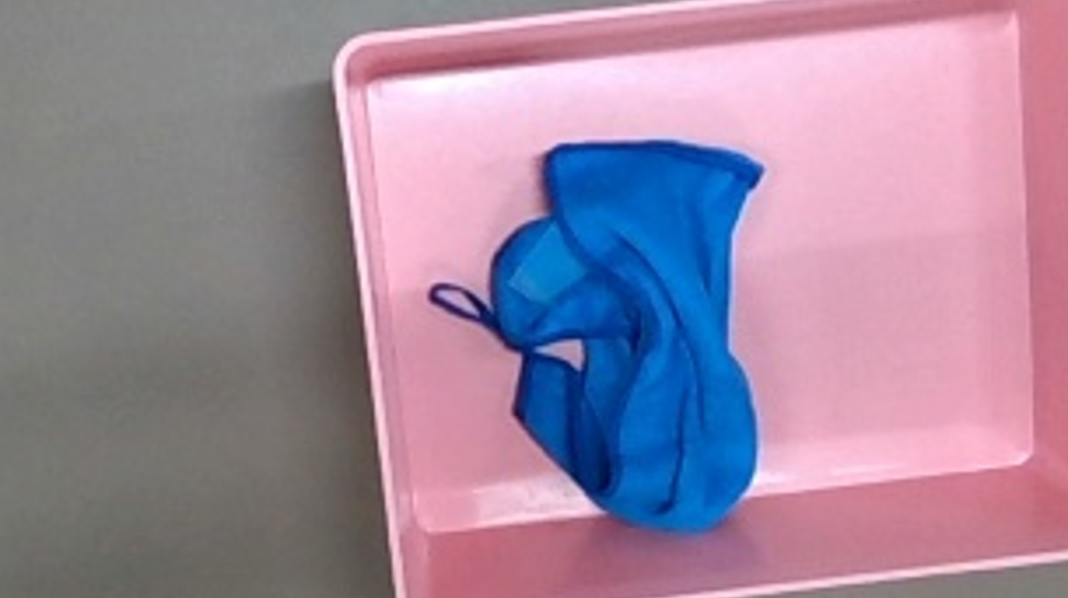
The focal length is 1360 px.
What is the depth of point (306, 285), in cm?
62.9
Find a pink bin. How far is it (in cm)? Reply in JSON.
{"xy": [954, 340], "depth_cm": 63.7}
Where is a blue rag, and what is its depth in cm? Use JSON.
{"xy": [618, 278], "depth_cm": 59.9}
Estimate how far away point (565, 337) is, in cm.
61.7
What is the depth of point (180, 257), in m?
0.626
